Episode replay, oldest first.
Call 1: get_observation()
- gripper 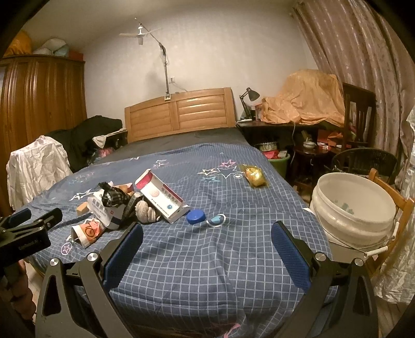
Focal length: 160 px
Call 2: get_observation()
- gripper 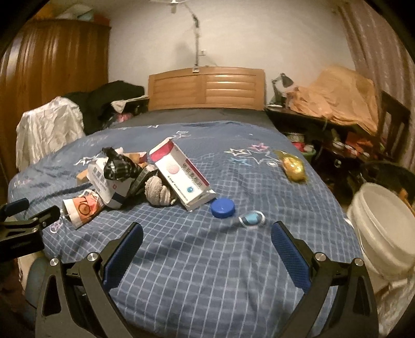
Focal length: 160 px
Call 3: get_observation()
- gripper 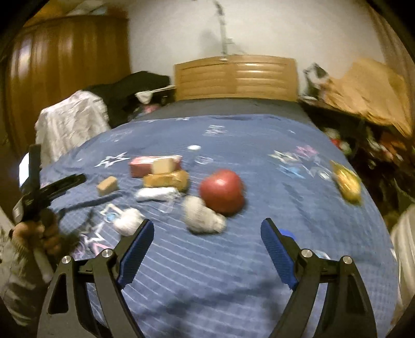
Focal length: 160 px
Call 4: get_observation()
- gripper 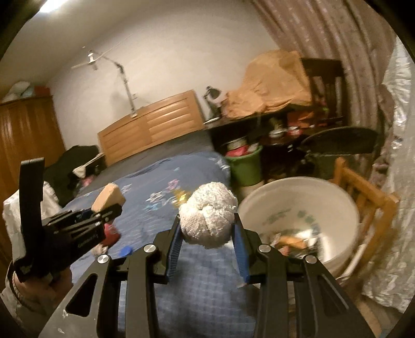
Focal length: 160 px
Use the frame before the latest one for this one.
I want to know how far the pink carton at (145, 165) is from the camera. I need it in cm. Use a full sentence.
The pink carton at (145, 165) has a depth from the camera of 34.9 centimetres.

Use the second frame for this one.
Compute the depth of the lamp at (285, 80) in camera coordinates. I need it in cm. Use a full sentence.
As far as I can tell, the lamp at (285, 80) is 124.5 centimetres from the camera.

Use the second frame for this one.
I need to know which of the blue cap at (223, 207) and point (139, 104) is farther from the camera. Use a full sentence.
As for the blue cap at (223, 207) and point (139, 104), the farther away is point (139, 104).

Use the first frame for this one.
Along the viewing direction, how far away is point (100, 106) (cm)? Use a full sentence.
The estimated depth of point (100, 106) from the camera is 192.9 centimetres.

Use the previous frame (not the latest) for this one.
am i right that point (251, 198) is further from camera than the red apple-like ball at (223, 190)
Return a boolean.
true

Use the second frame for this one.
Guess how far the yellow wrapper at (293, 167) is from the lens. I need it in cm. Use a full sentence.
Measured from the camera, the yellow wrapper at (293, 167) is 32.7 centimetres away.

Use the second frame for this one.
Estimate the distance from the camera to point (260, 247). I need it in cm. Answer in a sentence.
The distance between the camera and point (260, 247) comes out to 17.4 centimetres.

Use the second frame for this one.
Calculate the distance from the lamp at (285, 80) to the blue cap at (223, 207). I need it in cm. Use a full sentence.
Taking depth into account, the lamp at (285, 80) and the blue cap at (223, 207) are 161.8 centimetres apart.

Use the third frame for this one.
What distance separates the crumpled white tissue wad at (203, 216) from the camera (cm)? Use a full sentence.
The distance between the camera and the crumpled white tissue wad at (203, 216) comes out to 20.0 centimetres.

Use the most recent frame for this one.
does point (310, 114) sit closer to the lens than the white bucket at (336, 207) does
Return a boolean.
false

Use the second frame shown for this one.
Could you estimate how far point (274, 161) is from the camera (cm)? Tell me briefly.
From the lens, point (274, 161) is about 41.4 centimetres away.

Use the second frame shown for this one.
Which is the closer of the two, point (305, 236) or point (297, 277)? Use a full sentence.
The nearer to the camera, of point (305, 236) and point (297, 277), is point (297, 277).

